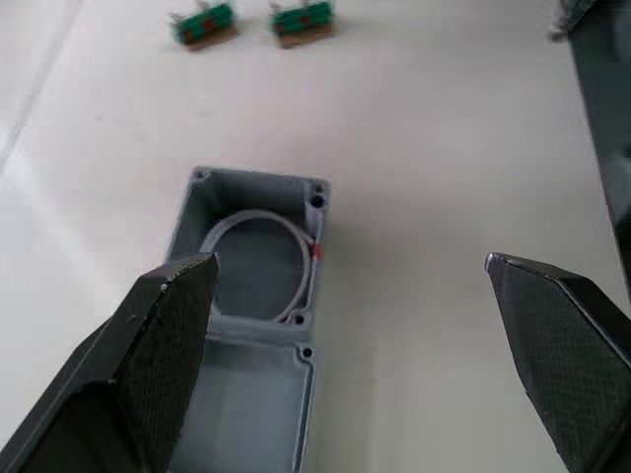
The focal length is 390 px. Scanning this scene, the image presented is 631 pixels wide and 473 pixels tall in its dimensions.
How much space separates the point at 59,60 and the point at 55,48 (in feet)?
0.045

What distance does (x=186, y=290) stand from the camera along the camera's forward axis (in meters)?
0.079

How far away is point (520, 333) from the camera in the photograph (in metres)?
0.086

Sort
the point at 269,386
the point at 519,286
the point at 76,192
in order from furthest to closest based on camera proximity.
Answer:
the point at 76,192 → the point at 269,386 → the point at 519,286

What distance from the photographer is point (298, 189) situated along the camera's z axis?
194 millimetres

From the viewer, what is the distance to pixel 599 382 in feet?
0.202

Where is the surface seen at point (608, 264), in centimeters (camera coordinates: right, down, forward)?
(17.0, 1.6, 22.3)

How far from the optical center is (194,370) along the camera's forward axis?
0.081m

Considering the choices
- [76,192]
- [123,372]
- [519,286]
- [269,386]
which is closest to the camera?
[123,372]

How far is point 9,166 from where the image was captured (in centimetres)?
25.7

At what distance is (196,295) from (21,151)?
0.260 meters

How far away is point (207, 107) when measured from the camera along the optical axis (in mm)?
270

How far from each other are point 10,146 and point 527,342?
1.069 feet

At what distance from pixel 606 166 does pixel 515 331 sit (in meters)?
0.217

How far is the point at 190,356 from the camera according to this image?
0.258 ft

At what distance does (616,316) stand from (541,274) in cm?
1.6

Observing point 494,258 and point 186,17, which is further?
point 186,17

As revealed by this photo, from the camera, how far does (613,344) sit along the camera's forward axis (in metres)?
0.060

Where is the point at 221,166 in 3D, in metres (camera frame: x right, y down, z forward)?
(-0.061, -0.045, 0.247)

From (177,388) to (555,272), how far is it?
78mm

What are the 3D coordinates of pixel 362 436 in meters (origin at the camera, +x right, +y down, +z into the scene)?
(0.021, 0.092, 0.177)

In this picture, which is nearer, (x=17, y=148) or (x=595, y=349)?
(x=595, y=349)

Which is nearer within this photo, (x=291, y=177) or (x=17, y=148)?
(x=291, y=177)
